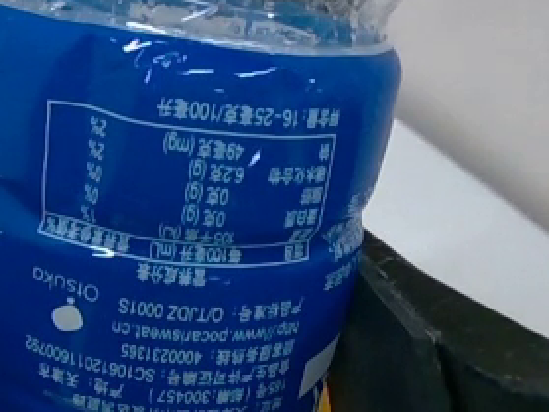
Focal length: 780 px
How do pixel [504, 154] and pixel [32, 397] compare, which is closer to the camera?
pixel [32, 397]
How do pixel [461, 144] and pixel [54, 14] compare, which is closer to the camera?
pixel [54, 14]
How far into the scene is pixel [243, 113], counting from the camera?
88 millimeters
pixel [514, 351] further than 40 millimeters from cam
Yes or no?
yes
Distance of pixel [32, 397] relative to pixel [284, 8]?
57 millimeters
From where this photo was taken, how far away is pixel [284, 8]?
98 millimeters
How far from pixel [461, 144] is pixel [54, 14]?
677 millimeters
